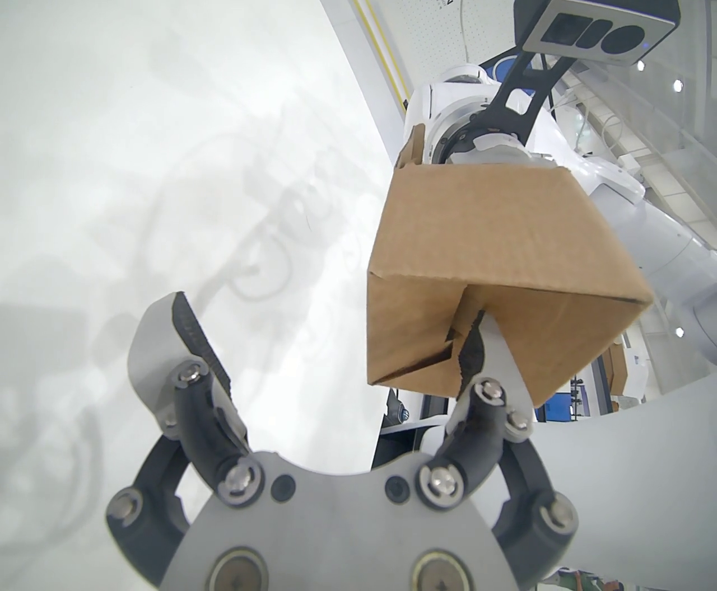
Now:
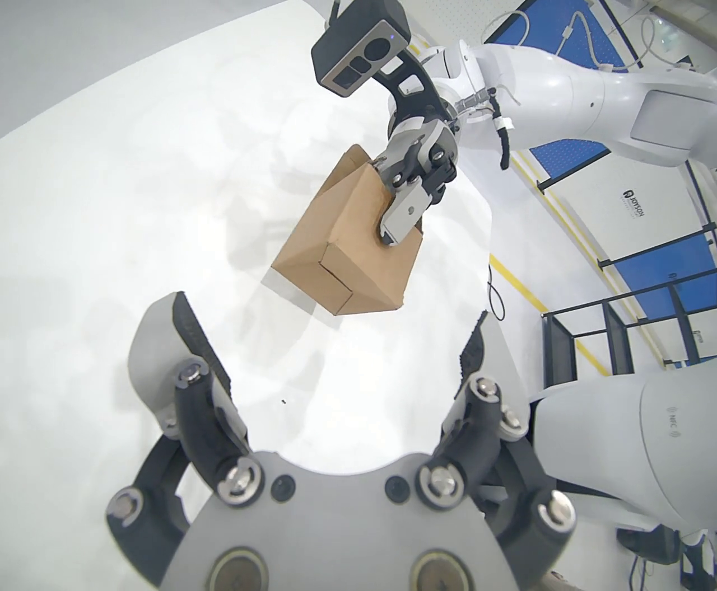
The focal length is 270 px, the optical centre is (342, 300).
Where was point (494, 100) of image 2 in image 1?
moved
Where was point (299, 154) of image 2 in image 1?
[251, 131]
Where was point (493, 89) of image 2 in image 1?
moved
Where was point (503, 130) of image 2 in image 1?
moved
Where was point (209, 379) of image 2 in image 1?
on the gripper
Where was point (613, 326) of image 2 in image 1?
hidden
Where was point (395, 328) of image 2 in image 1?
[318, 357]
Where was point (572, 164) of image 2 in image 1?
hidden
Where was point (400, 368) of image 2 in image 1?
[315, 402]
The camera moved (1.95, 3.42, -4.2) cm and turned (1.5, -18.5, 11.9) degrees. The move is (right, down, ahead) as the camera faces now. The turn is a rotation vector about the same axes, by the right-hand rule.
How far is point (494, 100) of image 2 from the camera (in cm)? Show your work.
Same point in image 1: it moved, so can't triangulate
Depth ≈ 23.7 cm
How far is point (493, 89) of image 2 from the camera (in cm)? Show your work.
Same point in image 1: it moved, so can't triangulate
Depth ≈ 23.6 cm
